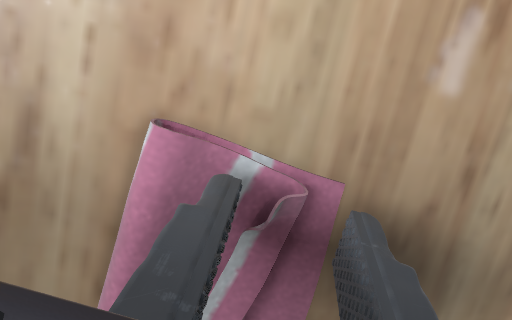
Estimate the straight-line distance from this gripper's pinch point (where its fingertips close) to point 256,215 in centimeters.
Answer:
3.1

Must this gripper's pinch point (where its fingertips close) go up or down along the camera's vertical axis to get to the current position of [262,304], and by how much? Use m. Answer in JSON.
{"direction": "down", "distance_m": 0.044}

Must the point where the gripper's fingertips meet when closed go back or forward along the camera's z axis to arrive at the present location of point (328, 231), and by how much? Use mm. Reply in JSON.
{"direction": "forward", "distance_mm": 38}

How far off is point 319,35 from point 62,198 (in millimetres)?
122

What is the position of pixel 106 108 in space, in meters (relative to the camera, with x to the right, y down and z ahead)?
(-0.058, -0.020, 0.190)

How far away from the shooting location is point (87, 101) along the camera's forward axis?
0.617ft

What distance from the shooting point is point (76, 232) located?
0.205 m

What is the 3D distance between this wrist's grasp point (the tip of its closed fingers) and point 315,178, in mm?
36

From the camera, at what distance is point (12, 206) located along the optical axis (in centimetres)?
19.7

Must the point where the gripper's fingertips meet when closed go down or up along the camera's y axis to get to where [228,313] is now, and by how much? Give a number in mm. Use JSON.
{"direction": "down", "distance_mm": 45}

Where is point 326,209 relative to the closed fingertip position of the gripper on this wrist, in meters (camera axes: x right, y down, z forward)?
(0.019, -0.002, 0.035)

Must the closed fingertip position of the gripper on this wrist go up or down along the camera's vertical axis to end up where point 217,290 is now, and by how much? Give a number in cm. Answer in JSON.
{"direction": "down", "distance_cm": 3.5}

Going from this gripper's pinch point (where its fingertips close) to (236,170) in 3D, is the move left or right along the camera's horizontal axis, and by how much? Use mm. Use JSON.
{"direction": "left", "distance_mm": 20}

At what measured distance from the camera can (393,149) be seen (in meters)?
0.216

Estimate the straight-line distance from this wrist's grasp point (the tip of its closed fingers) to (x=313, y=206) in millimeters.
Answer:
36

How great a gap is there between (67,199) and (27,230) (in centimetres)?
2.1

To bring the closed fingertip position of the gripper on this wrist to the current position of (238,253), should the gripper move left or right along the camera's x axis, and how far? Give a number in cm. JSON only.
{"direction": "left", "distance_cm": 2.0}

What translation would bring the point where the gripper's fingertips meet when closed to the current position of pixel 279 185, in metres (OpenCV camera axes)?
(-0.002, -0.013, 0.024)

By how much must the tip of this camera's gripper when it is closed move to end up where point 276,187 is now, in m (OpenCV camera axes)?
(-0.003, -0.012, 0.025)

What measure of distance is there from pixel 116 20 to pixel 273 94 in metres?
0.066
